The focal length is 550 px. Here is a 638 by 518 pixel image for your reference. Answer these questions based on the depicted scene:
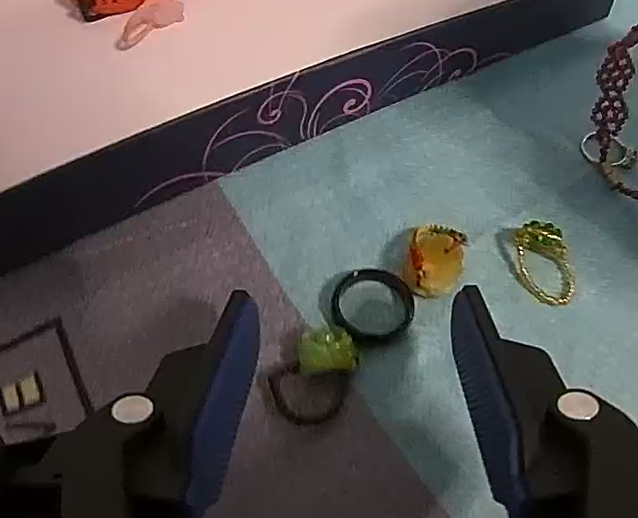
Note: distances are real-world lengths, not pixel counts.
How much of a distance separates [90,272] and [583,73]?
0.658ft

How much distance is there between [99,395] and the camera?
13.7 centimetres

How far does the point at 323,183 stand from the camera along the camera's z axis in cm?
17.3

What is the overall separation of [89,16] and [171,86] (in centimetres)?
6.9

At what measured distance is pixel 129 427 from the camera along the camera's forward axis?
0.254 feet

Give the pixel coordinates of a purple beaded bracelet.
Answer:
(617, 86)

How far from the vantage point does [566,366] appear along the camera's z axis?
13.8 centimetres

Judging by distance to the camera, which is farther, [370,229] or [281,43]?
[281,43]

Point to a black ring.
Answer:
(370, 297)

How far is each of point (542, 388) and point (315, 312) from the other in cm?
7.5

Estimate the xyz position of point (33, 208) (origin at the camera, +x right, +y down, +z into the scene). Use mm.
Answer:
(-81, -11, 141)

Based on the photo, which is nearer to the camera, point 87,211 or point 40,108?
point 87,211

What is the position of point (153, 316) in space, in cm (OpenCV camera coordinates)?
(-4.6, 1.7, 14.9)

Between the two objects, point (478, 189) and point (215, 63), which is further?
point (215, 63)

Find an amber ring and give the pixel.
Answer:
(433, 261)

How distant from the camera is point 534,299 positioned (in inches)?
5.88

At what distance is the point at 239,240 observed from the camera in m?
0.162

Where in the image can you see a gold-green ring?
(542, 261)

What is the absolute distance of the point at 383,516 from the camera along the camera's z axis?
0.396 feet

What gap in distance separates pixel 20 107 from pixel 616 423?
0.720 ft

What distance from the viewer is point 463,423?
0.132m

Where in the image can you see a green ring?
(326, 350)
